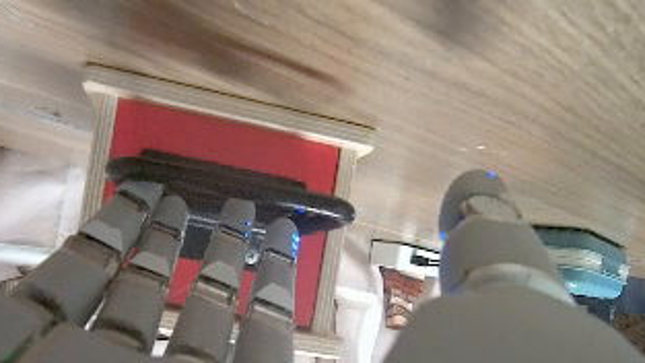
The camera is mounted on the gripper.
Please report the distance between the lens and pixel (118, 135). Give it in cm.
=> 20.9
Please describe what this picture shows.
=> A grey robotic hand reaches toward a red panel with a black handle, framed in pale wood, beside a wood-grained surface.
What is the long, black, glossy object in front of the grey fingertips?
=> It is a handle.
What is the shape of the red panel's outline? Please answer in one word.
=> Rectangular
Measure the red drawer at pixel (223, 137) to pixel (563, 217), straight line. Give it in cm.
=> 30.2
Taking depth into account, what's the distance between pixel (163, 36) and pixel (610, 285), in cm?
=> 47.0
